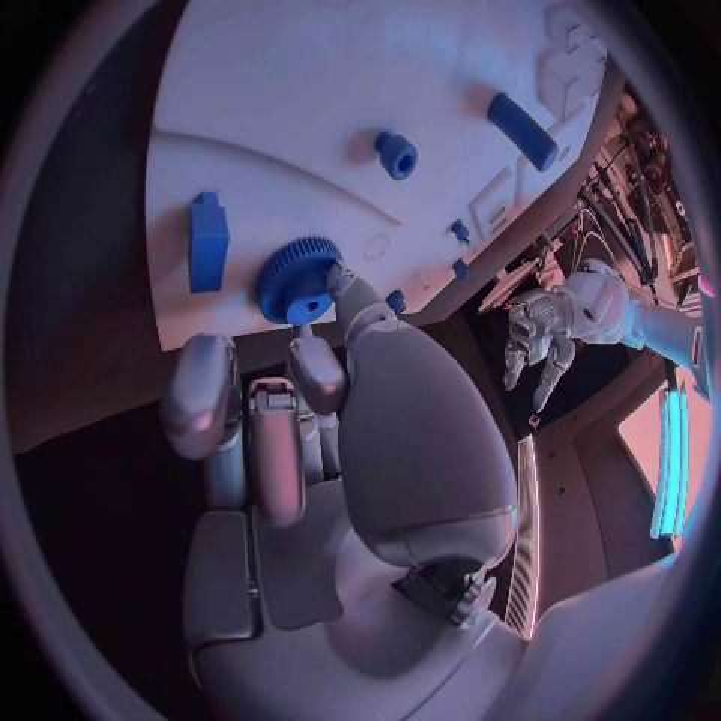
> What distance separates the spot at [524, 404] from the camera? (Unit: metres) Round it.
1.90 m
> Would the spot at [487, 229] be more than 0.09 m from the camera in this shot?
yes
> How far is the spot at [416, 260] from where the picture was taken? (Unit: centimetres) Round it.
20 cm
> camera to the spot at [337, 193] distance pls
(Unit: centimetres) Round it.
9 cm
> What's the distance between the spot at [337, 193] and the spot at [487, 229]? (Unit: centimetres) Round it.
22 cm
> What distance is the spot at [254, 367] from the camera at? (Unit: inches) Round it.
8 in
